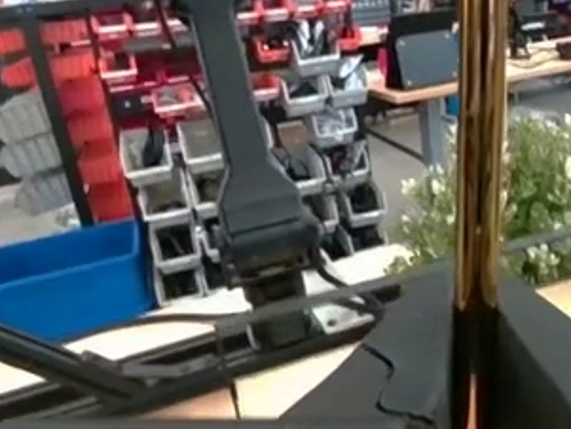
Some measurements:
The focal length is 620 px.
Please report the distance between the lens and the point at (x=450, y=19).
about 2.15 m
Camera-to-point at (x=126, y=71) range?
about 2.12 m
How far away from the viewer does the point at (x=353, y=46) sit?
about 2.19 m
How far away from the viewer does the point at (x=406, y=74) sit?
about 2.18 m
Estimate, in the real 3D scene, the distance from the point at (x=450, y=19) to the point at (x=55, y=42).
about 1.42 m
